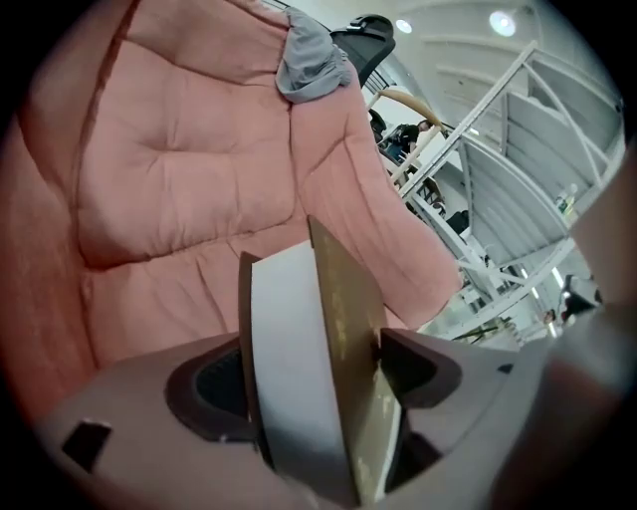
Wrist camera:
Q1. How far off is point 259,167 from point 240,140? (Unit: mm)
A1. 59 millimetres

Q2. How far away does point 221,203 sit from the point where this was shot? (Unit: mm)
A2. 208 millimetres

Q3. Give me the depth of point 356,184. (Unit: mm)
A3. 271 millimetres

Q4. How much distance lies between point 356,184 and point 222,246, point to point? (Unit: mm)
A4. 268 millimetres

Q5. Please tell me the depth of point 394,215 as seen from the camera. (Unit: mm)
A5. 273 millimetres

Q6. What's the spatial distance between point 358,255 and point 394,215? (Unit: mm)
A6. 107 millimetres

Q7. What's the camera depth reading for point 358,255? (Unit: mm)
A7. 284 millimetres

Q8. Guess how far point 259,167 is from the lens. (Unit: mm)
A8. 241 millimetres

